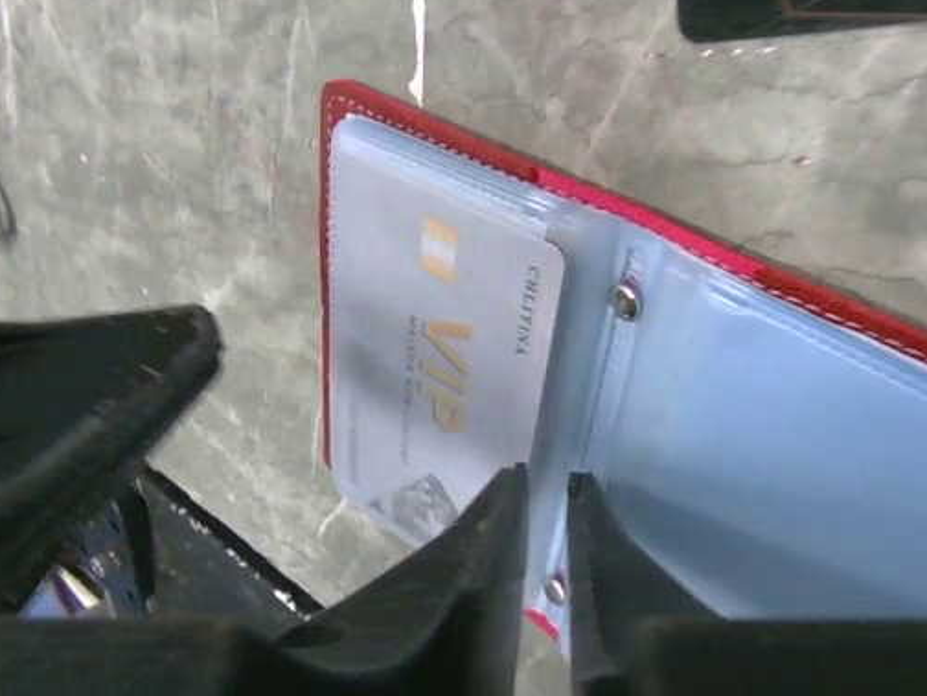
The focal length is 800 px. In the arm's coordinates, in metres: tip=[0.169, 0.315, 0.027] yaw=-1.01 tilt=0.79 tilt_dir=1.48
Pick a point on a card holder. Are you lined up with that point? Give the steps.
Card holder: pixel (850, 475)
Spot straight below the gripper: (594, 453)
Error right in the image ≈ 0.053 m
Error up in the image ≈ 0.017 m, after correcting for the viewing angle (in raw pixels, the point is below the landing spot)
Image right, in the arm's axes = (cos(yaw), sin(yaw)) = (cos(-1.01), sin(-1.01)) = (0.532, -0.847)
Image up, in the arm's axes = (-sin(yaw), cos(yaw)) = (0.847, 0.532)
Move = error right · image right + error up · image up = 0.053 · (0.532, -0.847) + 0.017 · (0.847, 0.532) = (0.043, -0.036) m
Target = tip + move = (0.169, 0.315) + (0.043, -0.036) = (0.212, 0.279) m
Length of the move = √(0.043² + (-0.036)²) = 0.056 m
Lined up (within 0.02 m)? 0.056 ≥ 0.02, so no
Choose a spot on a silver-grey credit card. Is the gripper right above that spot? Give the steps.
Silver-grey credit card: pixel (444, 260)
Spot straight below the gripper: (594, 453)
Error right in the image ≈ -0.025 m
Error up in the image ≈ 0.038 m
Image right, in the arm's axes = (cos(yaw), sin(yaw)) = (cos(-1.01), sin(-1.01)) = (0.532, -0.847)
Image up, in the arm's axes = (-sin(yaw), cos(yaw)) = (0.847, 0.532)
Move = error right · image right + error up · image up = -0.025 · (0.532, -0.847) + 0.038 · (0.847, 0.532) = (0.019, 0.041) m
Target = tip + move = (0.169, 0.315) + (0.019, 0.041) = (0.188, 0.356) m
Length of the move = √(0.019² + 0.041²) = 0.045 m
Lined up (within 0.02 m)? 0.045 ≥ 0.02, so no
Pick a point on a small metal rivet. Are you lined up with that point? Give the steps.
Small metal rivet: pixel (622, 297)
Spot straight below the gripper: (594, 453)
Error right in the image ≈ 0.010 m
Error up in the image ≈ 0.036 m
Image right, in the arm's axes = (cos(yaw), sin(yaw)) = (cos(-1.01), sin(-1.01)) = (0.532, -0.847)
Image up, in the arm's axes = (-sin(yaw), cos(yaw)) = (0.847, 0.532)
Move = error right · image right + error up · image up = 0.010 · (0.532, -0.847) + 0.036 · (0.847, 0.532) = (0.036, 0.011) m
Target = tip + move = (0.169, 0.315) + (0.036, 0.011) = (0.205, 0.326) m
Length of the move = √(0.036² + 0.011²) = 0.038 m
Lined up (within 0.02 m)? 0.038 ≥ 0.02, so no
